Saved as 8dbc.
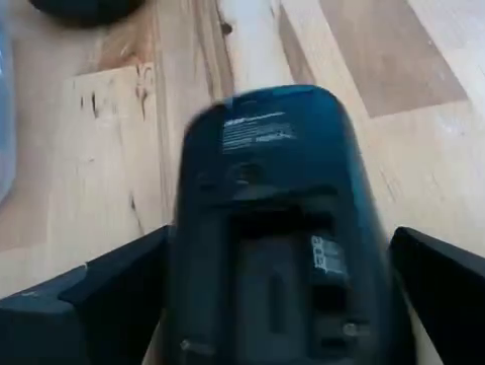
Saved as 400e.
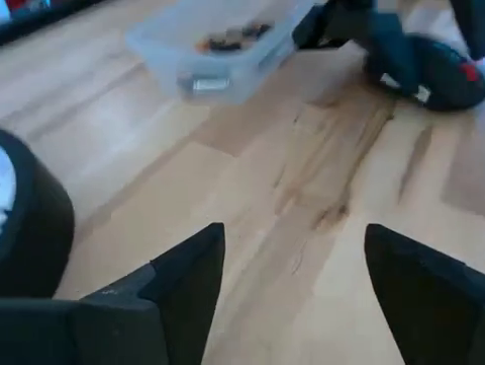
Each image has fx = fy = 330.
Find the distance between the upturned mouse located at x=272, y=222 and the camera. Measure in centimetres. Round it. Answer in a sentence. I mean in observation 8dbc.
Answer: The upturned mouse located at x=272, y=222 has a depth from the camera of 8 centimetres.
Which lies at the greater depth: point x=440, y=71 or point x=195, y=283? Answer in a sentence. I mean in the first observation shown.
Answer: Comparing point x=195, y=283 and point x=440, y=71, the more distant object is point x=440, y=71.
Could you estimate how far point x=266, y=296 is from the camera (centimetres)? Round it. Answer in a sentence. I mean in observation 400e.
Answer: Judging by eye, point x=266, y=296 is 17 centimetres from the camera.
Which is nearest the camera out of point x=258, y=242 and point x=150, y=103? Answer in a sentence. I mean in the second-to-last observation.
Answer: Between point x=150, y=103 and point x=258, y=242, the nearer to the camera turns out to be point x=258, y=242.
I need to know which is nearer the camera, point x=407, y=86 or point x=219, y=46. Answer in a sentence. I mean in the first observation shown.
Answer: Comparing point x=407, y=86 and point x=219, y=46, the smaller distance from the camera belongs to point x=407, y=86.
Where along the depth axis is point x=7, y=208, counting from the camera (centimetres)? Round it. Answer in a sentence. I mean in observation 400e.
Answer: In camera coordinates, point x=7, y=208 has a depth of 19 centimetres.
